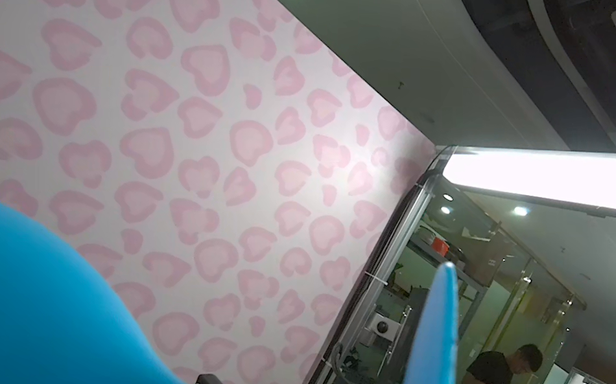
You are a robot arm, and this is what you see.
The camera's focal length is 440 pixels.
- how far apart the point at column 134, row 230 and the point at column 312, row 162
a. 6 in
b. 12 in
c. 44 in
d. 23 in
- b
- The point at column 228, row 354 from the point at column 253, row 331, distance?
a. 4 in
b. 2 in
c. 1 in
- b
- Which is farther out, the point at column 561, row 19 or the point at column 228, row 354?
a. the point at column 228, row 354
b. the point at column 561, row 19
- b
- Checking: how far is the point at column 591, row 190 from my camera right now?
a. 11 in
b. 20 in
- b
- How far would I have to move to get from the point at column 561, row 19 to the point at column 591, row 190 in a straight line?
a. 138 in
b. 70 in
- b
- Determine whether the point at column 166, row 235 is positioned at a distance of less than 70 in from the camera.
a. Yes
b. No
- a
- Please tell me the depth of the point at column 253, row 331 as seen from the camera.
a. 146 in
b. 88 in
c. 32 in
d. 53 in
- c
